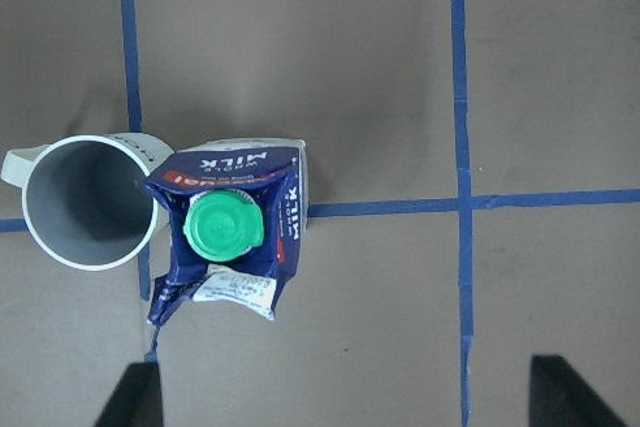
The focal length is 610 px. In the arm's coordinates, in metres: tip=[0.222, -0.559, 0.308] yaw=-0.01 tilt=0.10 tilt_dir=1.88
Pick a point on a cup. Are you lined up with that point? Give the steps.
Cup: pixel (90, 212)
Where the gripper would land: (327, 225)
Gap right in the image ≈ -0.173 m
Gap up in the image ≈ 0.014 m
Image right, in the arm's axes = (cos(yaw), sin(yaw)) = (cos(-0.01), sin(-0.01)) = (1.000, -0.010)
Image up, in the arm's axes = (-sin(yaw), cos(yaw)) = (0.010, 1.000)
Move = gap right · image right + gap up · image up = -0.173 · (1.000, -0.010) + 0.014 · (0.010, 1.000) = (-0.173, 0.016) m
Target = tip + move = (0.222, -0.559) + (-0.173, 0.016) = (0.049, -0.543) m
Length of the move = √((-0.173)² + 0.016²) = 0.174 m
Lined up (within 0.02 m)? 0.174 ≥ 0.02, so no
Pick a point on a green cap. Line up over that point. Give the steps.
Green cap: pixel (223, 225)
Where the gripper would land: (327, 225)
Gap right in the image ≈ -0.047 m
Gap up in the image ≈ 0.027 m
Image right, in the arm's axes = (cos(yaw), sin(yaw)) = (cos(-0.01), sin(-0.01)) = (1.000, -0.010)
Image up, in the arm's axes = (-sin(yaw), cos(yaw)) = (0.010, 1.000)
Move = gap right · image right + gap up · image up = -0.047 · (1.000, -0.010) + 0.027 · (0.010, 1.000) = (-0.047, 0.027) m
Target = tip + move = (0.222, -0.559) + (-0.047, 0.027) = (0.175, -0.532) m
Length of the move = √((-0.047)² + 0.027²) = 0.054 m
Lined up before the move (within 0.02 m)? 0.054 ≥ 0.02, so no
